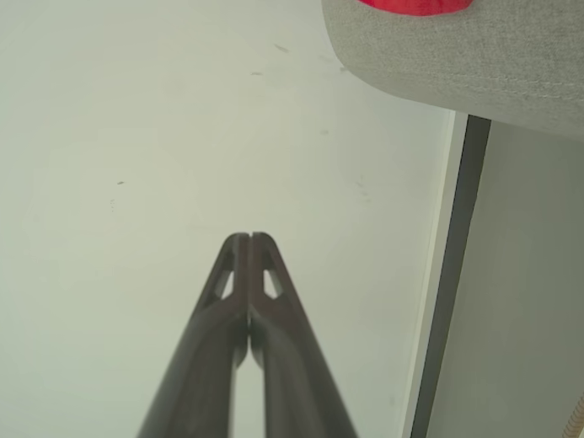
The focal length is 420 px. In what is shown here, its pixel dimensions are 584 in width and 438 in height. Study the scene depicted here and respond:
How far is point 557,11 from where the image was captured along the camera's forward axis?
161mm

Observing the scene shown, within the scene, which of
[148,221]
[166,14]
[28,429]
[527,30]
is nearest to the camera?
[527,30]

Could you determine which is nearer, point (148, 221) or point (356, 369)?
point (148, 221)

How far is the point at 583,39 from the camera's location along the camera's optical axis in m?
0.157

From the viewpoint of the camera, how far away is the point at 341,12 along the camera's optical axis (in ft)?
1.203

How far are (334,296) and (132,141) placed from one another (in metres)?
0.433

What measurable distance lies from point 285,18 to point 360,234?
35.8 cm

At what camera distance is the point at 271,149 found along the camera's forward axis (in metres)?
0.631

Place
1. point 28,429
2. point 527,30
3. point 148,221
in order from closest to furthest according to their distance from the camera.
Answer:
point 527,30 < point 148,221 < point 28,429

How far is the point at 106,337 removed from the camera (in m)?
0.700

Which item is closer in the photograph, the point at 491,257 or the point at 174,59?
the point at 174,59

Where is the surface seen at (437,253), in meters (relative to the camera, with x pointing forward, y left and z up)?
(0.760, -0.260, -0.063)

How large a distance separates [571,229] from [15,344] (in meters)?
0.876

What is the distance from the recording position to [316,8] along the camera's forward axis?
1.859 feet

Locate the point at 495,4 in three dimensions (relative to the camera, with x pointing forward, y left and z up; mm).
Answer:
(190, -90, 95)

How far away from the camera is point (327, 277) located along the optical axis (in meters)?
0.740

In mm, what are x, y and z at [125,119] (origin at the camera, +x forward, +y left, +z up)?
(573, 235, 141)

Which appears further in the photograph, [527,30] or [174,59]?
[174,59]

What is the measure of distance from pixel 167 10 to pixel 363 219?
1.406ft

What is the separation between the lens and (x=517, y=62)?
197 millimetres

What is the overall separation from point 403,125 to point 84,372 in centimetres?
69.6

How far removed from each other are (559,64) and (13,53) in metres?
0.596

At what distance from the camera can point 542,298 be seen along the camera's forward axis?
61.8 centimetres
